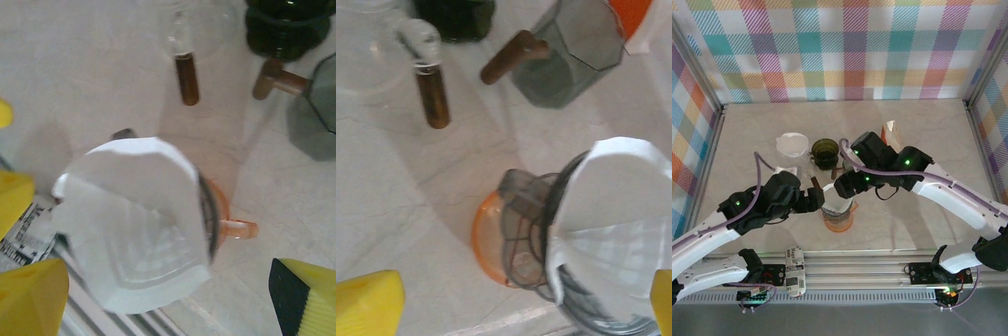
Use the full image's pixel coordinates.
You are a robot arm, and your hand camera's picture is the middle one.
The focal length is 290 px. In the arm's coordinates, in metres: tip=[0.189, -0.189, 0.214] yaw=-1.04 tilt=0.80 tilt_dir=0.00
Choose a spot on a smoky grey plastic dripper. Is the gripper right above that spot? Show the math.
Smoky grey plastic dripper: pixel (523, 233)
Going straight down, the gripper lands at: (428, 255)
Gap right in the image ~ 0.048 m
Gap up in the image ~ 0.019 m
Image right, in the arm's axes = (cos(yaw), sin(yaw)) = (cos(-1.04), sin(-1.04)) = (0.506, -0.862)
Image up, in the arm's axes = (-sin(yaw), cos(yaw)) = (0.862, 0.506)
Move = gap right * image right + gap up * image up = 0.048 * (0.506, -0.862) + 0.019 * (0.862, 0.506) = (0.041, -0.032) m
Goal = tip + move = (0.189, -0.189) + (0.041, -0.032) = (0.230, -0.221) m
Length of the move = sqrt(0.041**2 + (-0.032)**2) = 0.052 m
Lined up (within 0.02 m)? 0.052 >= 0.02, so no
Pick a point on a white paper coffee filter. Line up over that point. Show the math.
White paper coffee filter: pixel (631, 234)
Going straight down, the gripper lands at: (428, 255)
Gap right in the image ~ 0.108 m
Gap up in the image ~ 0.016 m
Image right, in the arm's axes = (cos(yaw), sin(yaw)) = (cos(-1.04), sin(-1.04)) = (0.506, -0.862)
Image up, in the arm's axes = (-sin(yaw), cos(yaw)) = (0.862, 0.506)
Move = gap right * image right + gap up * image up = 0.108 * (0.506, -0.862) + 0.016 * (0.862, 0.506) = (0.068, -0.085) m
Goal = tip + move = (0.189, -0.189) + (0.068, -0.085) = (0.257, -0.274) m
Length of the move = sqrt(0.068**2 + (-0.085)**2) = 0.109 m
Lined up to begin with (within 0.02 m)? 0.109 >= 0.02, so no
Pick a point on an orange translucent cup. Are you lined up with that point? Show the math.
Orange translucent cup: pixel (484, 245)
Going straight down, the gripper lands at: (428, 255)
Gap right in the image ~ 0.053 m
Gap up in the image ~ 0.009 m
Image right, in the arm's axes = (cos(yaw), sin(yaw)) = (cos(-1.04), sin(-1.04)) = (0.506, -0.862)
Image up, in the arm's axes = (-sin(yaw), cos(yaw)) = (0.862, 0.506)
Move = gap right * image right + gap up * image up = 0.053 * (0.506, -0.862) + 0.009 * (0.862, 0.506) = (0.035, -0.041) m
Goal = tip + move = (0.189, -0.189) + (0.035, -0.041) = (0.224, -0.230) m
Length of the move = sqrt(0.035**2 + (-0.041)**2) = 0.054 m
Lined up (within 0.02 m)? 0.054 >= 0.02, so no
